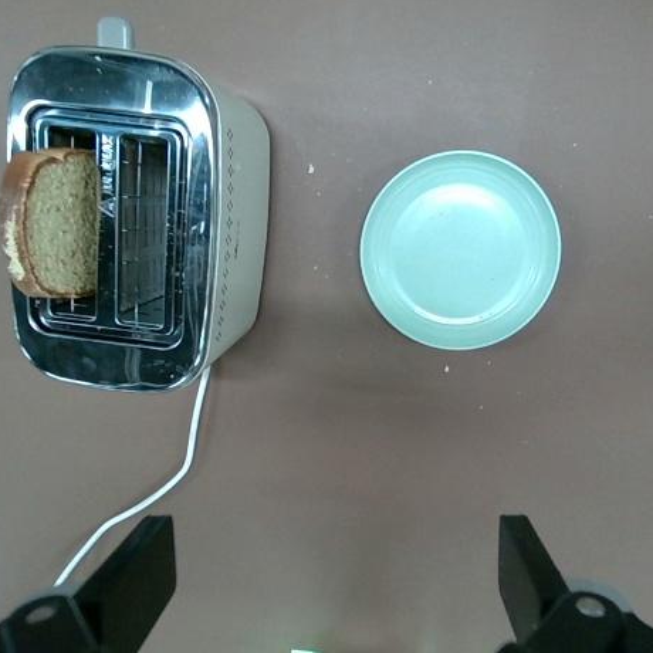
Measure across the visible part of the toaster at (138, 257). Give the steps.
Real size ≈ 24.4 cm
Endpoints: (138, 51), (138, 391)
Size in the image = 391 - 51 = 340 px
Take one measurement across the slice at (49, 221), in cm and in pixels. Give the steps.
Real size ≈ 10.0 cm
Endpoints: (49, 149), (49, 297)
Size in the image = 297 - 149 = 148 px
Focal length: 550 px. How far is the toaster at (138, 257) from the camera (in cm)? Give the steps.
Depth = focal length * real size / size in the image = 550 * 24.4 / 340 = 39.5 cm
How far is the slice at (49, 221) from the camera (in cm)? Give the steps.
Depth = focal length * real size / size in the image = 550 * 10.0 / 148 = 37.2 cm
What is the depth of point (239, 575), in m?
0.664
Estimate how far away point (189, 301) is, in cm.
40.8
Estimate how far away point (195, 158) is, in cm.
38.3
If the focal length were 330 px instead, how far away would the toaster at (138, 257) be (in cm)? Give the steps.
Depth = focal length * real size / size in the image = 330 * 24.4 / 340 = 23.7 cm
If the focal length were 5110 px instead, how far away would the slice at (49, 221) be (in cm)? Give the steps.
Depth = focal length * real size / size in the image = 5110 * 10.0 / 148 = 345.3 cm
